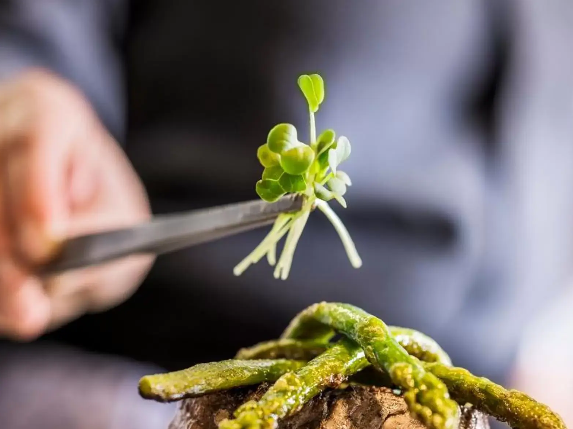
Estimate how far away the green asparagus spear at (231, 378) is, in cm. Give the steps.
Edge pixels: (139, 394), (303, 362)
Physical span ≈ 4.5 cm
Apparent span = sqrt((303 - 139)^2 + (394 - 362)^2) = 167 px
Focal length ≈ 1500 px
Distance = focal length * physical span / apparent span = 1500 * 4.5 / 167 = 40.4 cm
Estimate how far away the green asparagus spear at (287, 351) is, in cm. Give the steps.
Edge pixels: (241, 349), (325, 350)
Physical span ≈ 2.4 cm
Apparent span = sqrt((325 - 241)^2 + (350 - 349)^2) = 84 px
Distance = focal length * physical span / apparent span = 1500 * 2.4 / 84 = 42.9 cm
